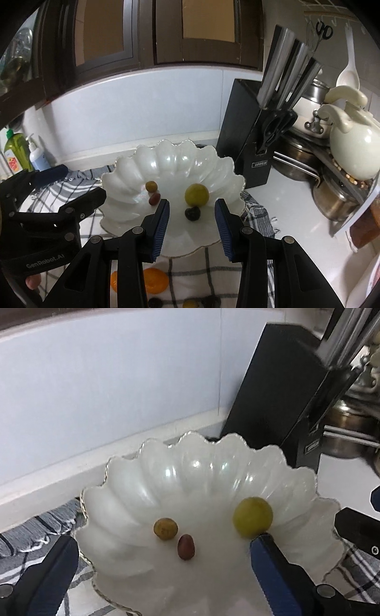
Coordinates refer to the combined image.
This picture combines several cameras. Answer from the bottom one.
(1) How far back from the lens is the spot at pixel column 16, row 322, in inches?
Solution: 10.2
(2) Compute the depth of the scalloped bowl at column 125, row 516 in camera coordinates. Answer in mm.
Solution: 313
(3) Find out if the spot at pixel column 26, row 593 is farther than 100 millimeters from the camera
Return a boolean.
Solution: false
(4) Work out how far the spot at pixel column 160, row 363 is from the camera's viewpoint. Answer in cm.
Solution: 36.4
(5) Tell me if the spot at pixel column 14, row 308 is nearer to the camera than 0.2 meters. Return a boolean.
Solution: false
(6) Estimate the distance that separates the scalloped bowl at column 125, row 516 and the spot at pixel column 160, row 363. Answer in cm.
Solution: 22.3
